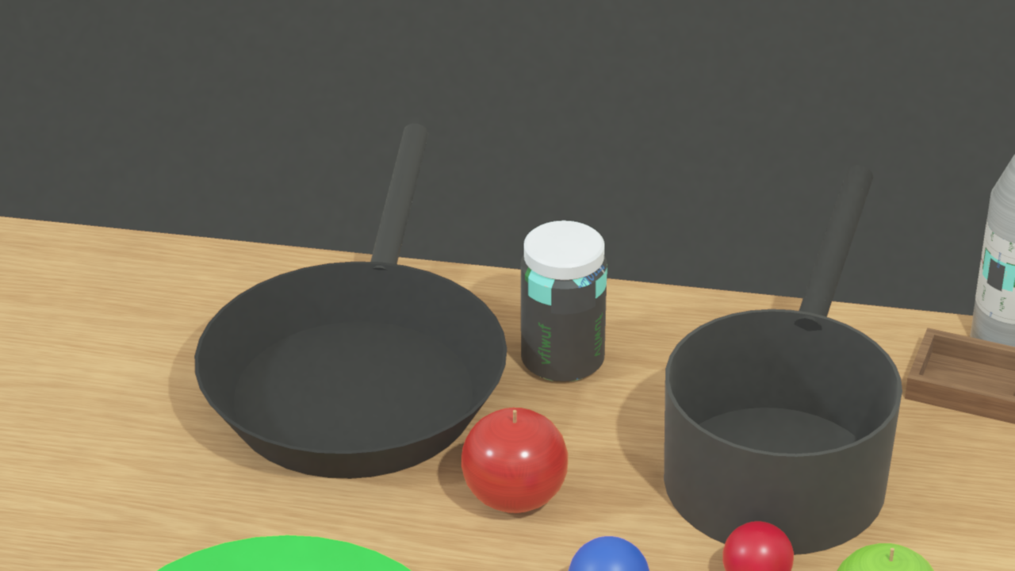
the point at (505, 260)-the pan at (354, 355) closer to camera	the pan at (354, 355)
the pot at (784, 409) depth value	175 cm
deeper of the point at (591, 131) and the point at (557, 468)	the point at (591, 131)
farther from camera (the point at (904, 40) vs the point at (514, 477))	the point at (904, 40)
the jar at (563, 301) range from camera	173 cm
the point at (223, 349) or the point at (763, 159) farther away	the point at (763, 159)
